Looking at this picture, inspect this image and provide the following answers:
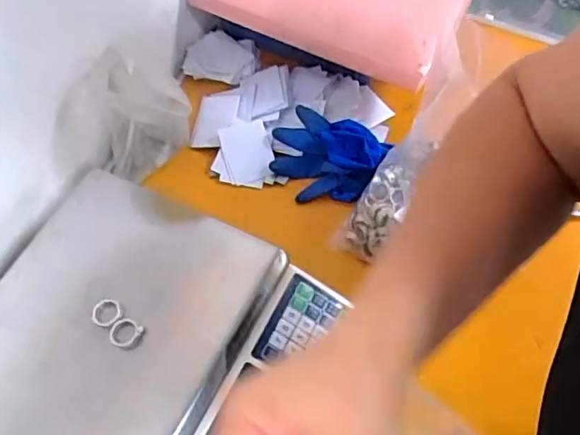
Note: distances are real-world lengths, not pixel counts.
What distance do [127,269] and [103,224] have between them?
56 mm

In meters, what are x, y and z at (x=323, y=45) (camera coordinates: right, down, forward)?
(0.038, -0.197, 0.621)

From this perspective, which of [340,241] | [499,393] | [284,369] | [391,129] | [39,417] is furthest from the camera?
[391,129]

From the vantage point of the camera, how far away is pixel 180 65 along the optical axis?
0.720 metres

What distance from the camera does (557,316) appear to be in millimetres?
532

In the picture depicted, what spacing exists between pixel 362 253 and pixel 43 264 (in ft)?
1.040

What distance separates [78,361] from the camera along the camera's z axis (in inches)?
18.39

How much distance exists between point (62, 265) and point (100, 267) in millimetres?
36

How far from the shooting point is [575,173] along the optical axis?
0.306 metres

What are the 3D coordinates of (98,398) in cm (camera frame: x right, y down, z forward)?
(-15.6, 14.7, 45.5)

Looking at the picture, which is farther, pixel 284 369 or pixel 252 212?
pixel 252 212

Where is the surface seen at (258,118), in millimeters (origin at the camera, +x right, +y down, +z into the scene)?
(-38, -121, 672)

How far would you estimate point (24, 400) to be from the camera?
0.454 m

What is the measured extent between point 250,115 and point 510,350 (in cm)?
40.1

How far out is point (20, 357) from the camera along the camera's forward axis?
474 mm

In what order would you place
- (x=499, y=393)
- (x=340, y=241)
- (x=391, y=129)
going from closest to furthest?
1. (x=499, y=393)
2. (x=340, y=241)
3. (x=391, y=129)

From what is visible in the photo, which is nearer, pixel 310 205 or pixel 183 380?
pixel 183 380

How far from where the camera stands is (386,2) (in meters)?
0.656

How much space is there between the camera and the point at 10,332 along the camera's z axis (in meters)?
0.487

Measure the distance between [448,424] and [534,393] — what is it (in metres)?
0.265

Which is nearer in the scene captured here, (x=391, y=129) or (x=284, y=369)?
(x=284, y=369)

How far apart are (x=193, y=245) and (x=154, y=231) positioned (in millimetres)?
44

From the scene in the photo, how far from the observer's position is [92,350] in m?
0.471
